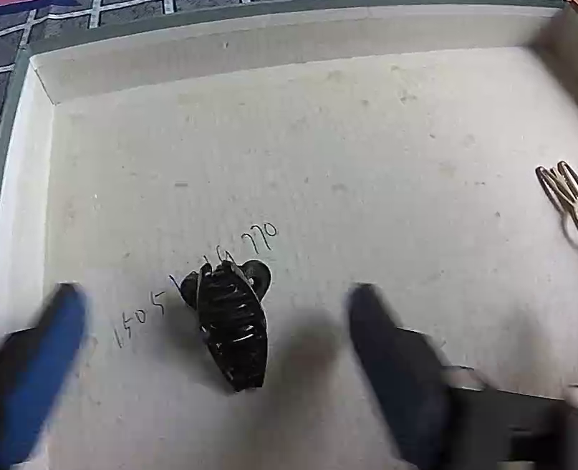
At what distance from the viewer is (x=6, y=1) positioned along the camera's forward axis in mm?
217

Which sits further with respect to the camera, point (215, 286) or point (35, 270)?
point (35, 270)

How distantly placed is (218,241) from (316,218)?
0.035 meters

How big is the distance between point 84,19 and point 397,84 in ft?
0.573

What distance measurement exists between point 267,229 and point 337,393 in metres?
0.060

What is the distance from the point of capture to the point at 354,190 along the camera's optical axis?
0.530 feet

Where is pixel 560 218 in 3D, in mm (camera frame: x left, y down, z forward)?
(-117, -3, 164)

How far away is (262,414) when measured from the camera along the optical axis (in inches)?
4.86

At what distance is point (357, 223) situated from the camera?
156 millimetres

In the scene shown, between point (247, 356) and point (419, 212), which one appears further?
point (419, 212)

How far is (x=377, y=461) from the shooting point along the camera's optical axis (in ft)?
0.389

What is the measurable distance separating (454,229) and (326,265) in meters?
0.052

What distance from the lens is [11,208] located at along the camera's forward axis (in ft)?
0.408

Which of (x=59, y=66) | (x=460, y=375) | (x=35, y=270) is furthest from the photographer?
(x=59, y=66)

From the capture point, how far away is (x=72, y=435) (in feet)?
0.376

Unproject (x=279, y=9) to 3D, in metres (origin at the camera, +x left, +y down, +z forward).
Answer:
(0.002, -0.094, 0.168)

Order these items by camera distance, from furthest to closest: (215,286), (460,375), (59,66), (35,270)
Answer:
(59,66) > (35,270) > (215,286) > (460,375)

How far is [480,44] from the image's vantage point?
0.209 meters

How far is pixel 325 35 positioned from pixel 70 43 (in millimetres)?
111

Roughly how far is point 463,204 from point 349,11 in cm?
9.5

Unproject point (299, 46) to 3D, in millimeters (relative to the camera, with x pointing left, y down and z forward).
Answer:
(-6, -83, 184)

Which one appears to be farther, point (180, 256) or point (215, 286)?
point (180, 256)

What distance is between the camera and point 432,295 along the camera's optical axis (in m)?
0.145
